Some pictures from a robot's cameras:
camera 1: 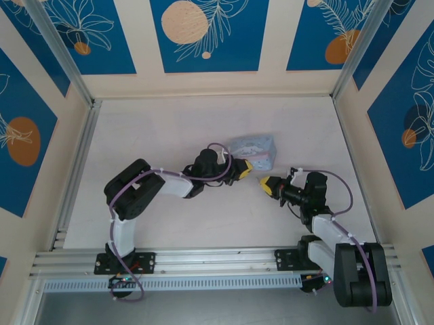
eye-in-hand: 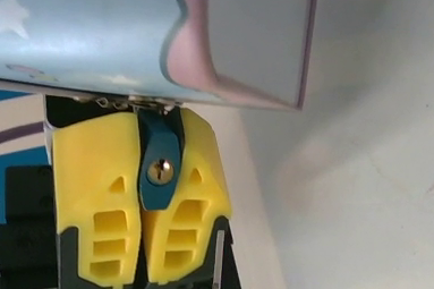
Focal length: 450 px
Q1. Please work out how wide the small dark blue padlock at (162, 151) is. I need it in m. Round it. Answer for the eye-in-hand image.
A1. Close to 0.01 m.

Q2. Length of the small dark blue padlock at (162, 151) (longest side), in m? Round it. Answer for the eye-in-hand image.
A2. That's around 0.03 m.

